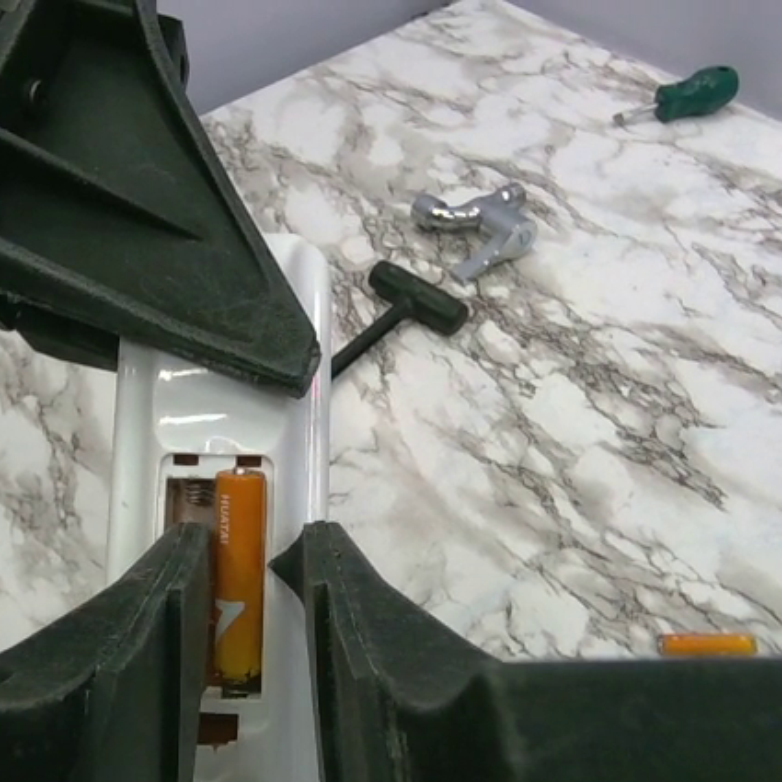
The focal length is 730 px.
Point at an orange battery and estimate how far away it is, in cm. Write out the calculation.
Pixel: (238, 597)
Endpoints: (237, 688), (241, 468)
Apparent size = √((241 − 237)² + (688 − 468)²) = 220 px
Physical size ≈ 4.5 cm
Depth = focal length × physical size ÷ apparent size = 730 × 4.5 ÷ 220 = 14.9 cm
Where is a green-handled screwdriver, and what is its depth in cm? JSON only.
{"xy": [696, 96], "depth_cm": 58.0}
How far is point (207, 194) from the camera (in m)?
0.154
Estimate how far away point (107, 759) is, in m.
0.065
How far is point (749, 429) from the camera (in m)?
0.419
